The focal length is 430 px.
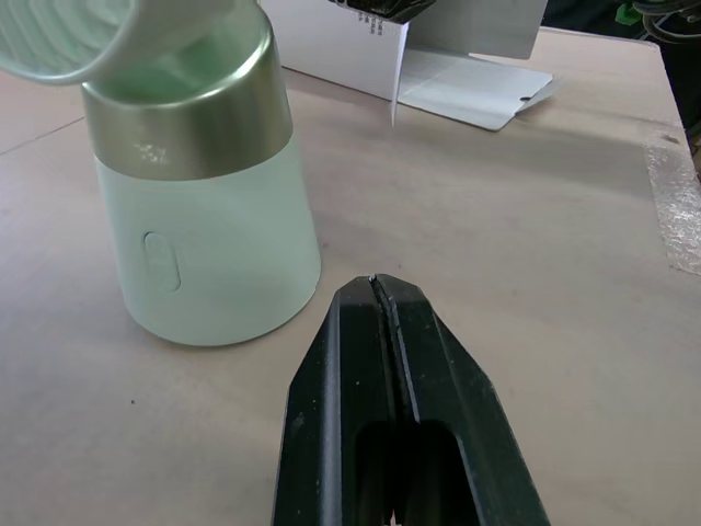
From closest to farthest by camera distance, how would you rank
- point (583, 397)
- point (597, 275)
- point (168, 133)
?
point (168, 133)
point (583, 397)
point (597, 275)

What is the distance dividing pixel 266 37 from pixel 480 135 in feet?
0.705

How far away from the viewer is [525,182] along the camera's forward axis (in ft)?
0.857

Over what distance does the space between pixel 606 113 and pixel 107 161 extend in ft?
1.225

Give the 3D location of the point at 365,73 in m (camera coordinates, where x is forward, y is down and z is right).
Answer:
(0.334, -0.146, 0.010)

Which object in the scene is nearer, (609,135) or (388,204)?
(388,204)

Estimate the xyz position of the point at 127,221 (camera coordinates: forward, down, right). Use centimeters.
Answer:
(13.6, -1.3, -7.1)

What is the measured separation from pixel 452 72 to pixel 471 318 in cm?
29.7

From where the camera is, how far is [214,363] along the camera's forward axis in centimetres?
15.2

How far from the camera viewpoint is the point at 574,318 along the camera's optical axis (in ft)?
0.581

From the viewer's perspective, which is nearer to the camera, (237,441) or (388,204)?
(237,441)

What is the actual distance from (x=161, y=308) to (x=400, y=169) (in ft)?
0.548

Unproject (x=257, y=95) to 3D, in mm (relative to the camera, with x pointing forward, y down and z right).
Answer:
(127, -49, -28)

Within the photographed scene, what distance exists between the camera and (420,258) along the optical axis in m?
0.203

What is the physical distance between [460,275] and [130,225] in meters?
0.133

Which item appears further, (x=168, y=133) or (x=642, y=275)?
(x=642, y=275)

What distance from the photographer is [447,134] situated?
306 mm

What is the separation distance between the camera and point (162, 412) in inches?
5.38

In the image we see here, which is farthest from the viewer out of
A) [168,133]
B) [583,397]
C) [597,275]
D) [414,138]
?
[414,138]

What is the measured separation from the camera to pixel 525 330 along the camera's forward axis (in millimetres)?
171

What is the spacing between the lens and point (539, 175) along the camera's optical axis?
0.269 meters

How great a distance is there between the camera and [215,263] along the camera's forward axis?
5.54 inches
